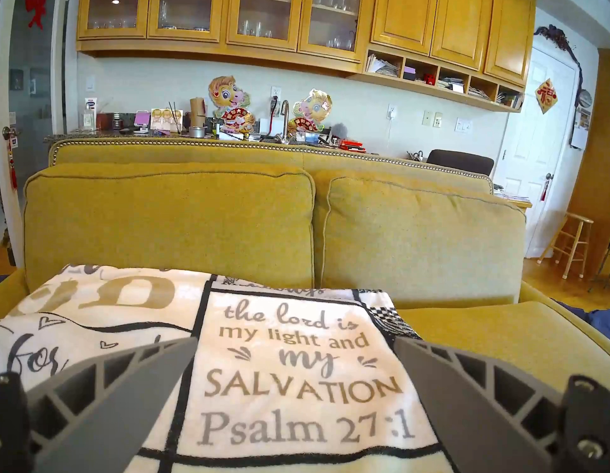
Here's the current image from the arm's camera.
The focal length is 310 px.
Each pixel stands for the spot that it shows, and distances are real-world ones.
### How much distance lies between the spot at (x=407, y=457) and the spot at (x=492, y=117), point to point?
It comes to 2991 mm.

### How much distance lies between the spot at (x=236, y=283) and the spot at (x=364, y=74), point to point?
It comes to 1860 mm.

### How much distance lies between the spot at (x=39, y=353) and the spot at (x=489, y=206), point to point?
It comes to 988 mm.

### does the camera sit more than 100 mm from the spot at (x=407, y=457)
yes

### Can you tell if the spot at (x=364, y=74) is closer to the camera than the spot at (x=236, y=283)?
no

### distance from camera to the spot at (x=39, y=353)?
It's about 299 mm away.

